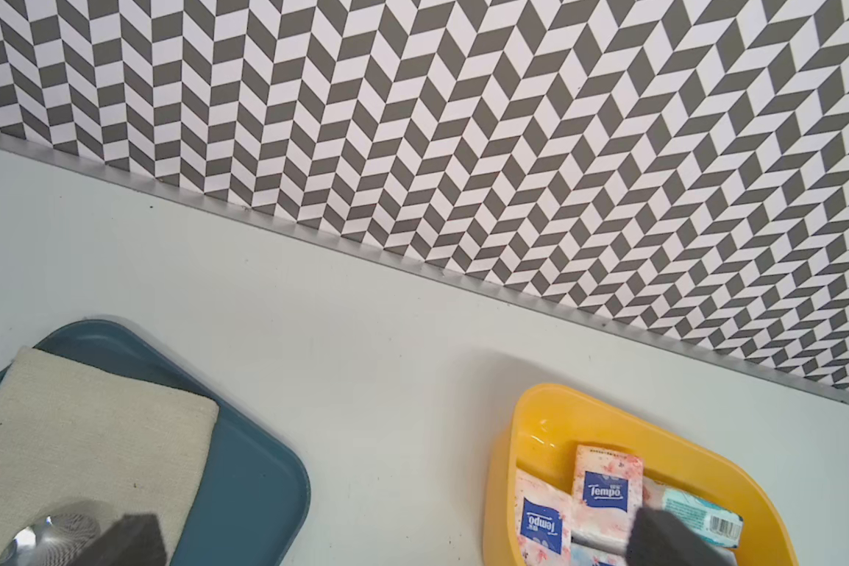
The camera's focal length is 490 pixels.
The gap from the gripper tips to the beige cloth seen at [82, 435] is around 31.3 cm.
The distance from the fingertips to the yellow storage box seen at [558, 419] is 38.5 cm.
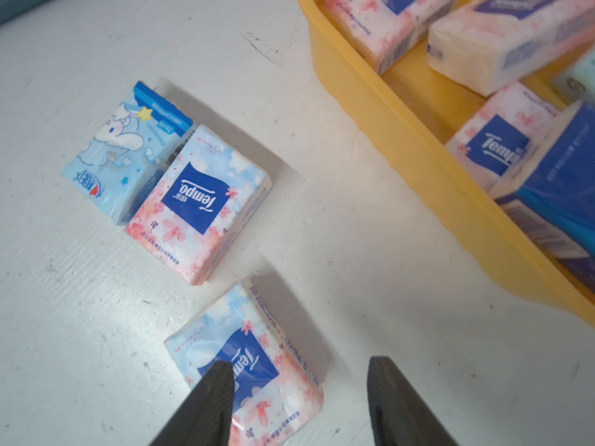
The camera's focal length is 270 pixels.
The gap from the gripper tips to the pink-and-white tissue pack seen at [509, 32] is around 18.2 cm.
The distance from the fingertips to the barcode seen at [547, 236] is 13.1 cm.
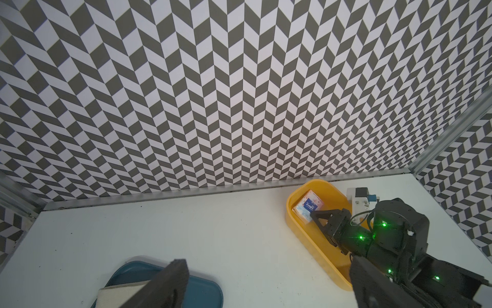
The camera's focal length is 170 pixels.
The gap from the gripper tips to the dark-blue tray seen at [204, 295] is around 33.3 cm.
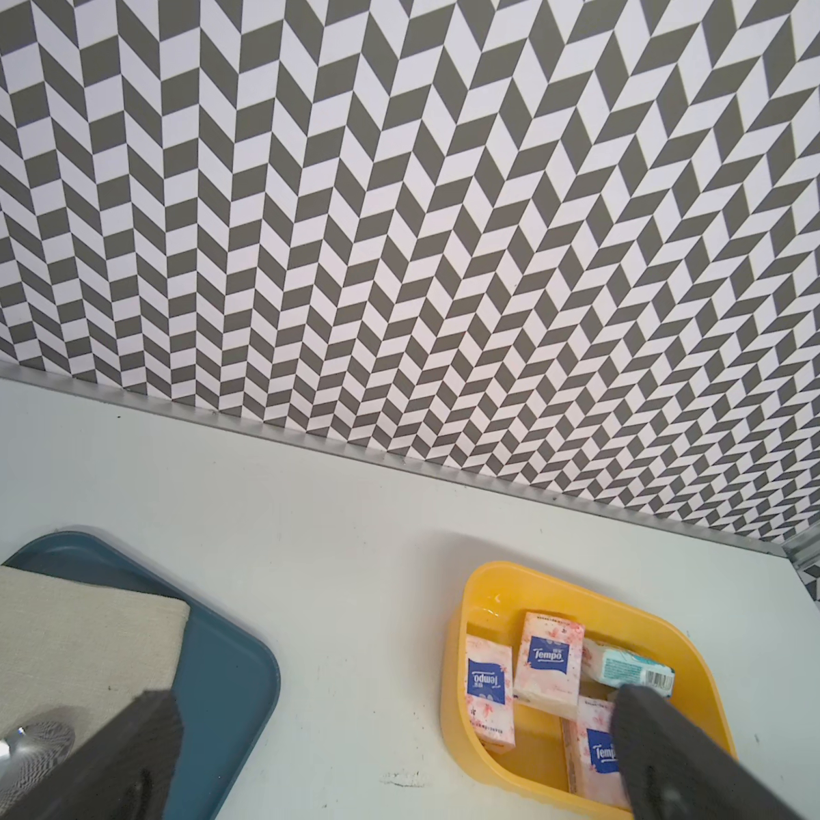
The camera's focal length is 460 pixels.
The gap from the gripper tips to the blue tray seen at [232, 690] is around 30.6 cm.
